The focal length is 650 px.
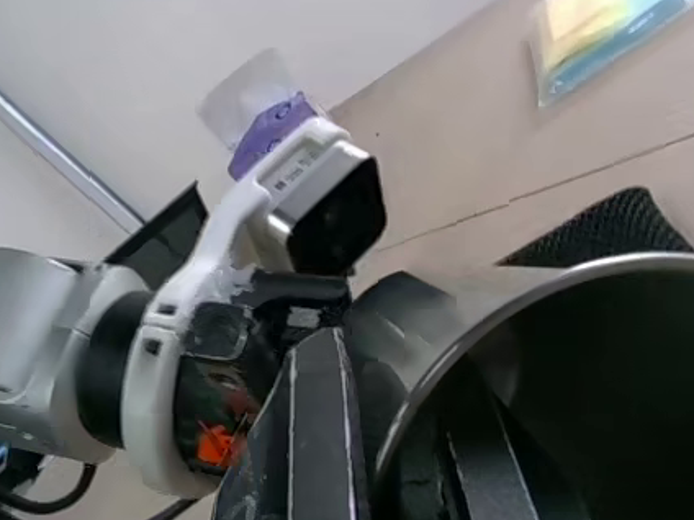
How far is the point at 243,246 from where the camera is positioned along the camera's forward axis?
195 millimetres

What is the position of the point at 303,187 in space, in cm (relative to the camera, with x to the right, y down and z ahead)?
(-1.3, -2.2, 19.6)

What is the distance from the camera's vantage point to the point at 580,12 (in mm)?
405

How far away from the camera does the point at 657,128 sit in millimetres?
292

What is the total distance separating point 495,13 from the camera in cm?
60.6

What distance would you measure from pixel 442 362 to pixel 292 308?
0.110 meters

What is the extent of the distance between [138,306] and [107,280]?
0.047 feet

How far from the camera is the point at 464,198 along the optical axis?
0.379 m

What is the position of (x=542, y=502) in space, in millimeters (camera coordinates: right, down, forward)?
(19, 23, 62)

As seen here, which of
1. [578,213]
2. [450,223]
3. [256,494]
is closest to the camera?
[256,494]

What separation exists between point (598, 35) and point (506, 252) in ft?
0.516

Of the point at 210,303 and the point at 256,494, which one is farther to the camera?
the point at 210,303

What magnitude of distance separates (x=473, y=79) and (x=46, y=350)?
419 millimetres

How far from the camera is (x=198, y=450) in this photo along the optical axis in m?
0.161

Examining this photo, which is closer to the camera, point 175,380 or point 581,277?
point 581,277

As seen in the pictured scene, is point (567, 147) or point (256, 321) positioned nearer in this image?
point (256, 321)

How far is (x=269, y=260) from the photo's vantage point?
200 millimetres

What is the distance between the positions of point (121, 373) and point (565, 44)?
32.9 centimetres

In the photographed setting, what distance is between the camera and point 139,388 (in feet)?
0.521

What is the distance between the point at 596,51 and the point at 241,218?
272mm

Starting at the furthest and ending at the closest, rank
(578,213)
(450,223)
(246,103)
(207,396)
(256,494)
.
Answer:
(246,103), (450,223), (578,213), (207,396), (256,494)

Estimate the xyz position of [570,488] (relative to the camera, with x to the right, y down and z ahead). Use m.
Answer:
(0.022, 0.022, 0.063)

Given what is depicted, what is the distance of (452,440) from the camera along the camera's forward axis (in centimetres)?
6.6
